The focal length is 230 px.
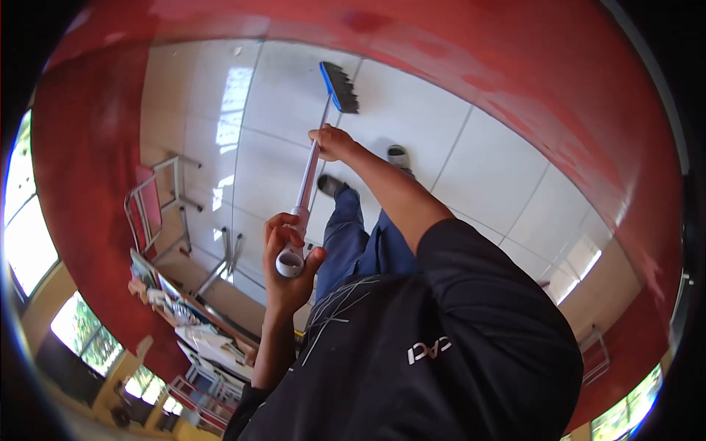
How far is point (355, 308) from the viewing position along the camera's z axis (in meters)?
0.300

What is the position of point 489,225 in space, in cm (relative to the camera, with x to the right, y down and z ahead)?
(80.7, -0.1, 116.7)

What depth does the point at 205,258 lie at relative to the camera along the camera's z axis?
1.816 metres

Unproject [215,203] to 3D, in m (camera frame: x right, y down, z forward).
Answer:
(-2.512, -0.407, 3.580)

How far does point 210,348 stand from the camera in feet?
3.654

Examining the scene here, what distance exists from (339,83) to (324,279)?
0.939 meters

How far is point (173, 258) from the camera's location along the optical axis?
70.63 inches

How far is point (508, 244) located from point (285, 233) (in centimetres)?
143.3

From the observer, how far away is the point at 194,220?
1.675 meters

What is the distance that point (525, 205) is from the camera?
3.525 feet

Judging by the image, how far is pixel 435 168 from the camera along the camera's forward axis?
110.5 centimetres

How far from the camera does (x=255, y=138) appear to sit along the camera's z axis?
3.983ft

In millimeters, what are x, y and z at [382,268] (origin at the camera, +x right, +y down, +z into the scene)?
(65, 93, 488)

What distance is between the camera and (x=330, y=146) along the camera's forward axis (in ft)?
1.511

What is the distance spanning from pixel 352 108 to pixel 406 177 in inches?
34.54
